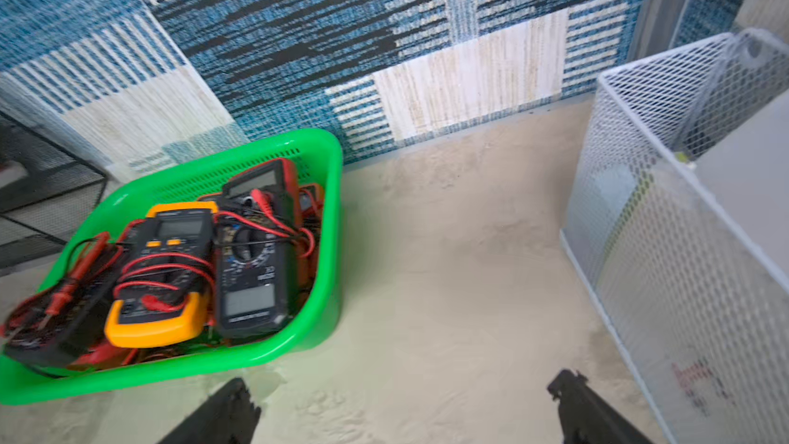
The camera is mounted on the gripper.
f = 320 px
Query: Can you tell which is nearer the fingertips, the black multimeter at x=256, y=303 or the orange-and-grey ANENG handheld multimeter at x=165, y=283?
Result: the black multimeter
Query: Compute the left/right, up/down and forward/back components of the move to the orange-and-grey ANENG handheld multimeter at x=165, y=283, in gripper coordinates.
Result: left: 8.4 inches; down: 3.4 inches; forward: 6.5 inches
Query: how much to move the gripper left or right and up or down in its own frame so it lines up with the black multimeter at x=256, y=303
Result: left: 4.9 inches; down: 3.5 inches
